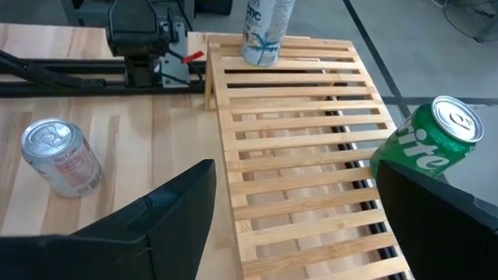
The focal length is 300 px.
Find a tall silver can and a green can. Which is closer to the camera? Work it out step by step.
Tall silver can: pixel (270, 5), depth ≈ 35.2 cm
Green can: pixel (434, 145), depth ≈ 28.1 cm
Compare the depths: 28.1 < 35.2
Answer: green can
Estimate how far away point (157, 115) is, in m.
0.543
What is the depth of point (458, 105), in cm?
29.5
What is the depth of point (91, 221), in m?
0.418
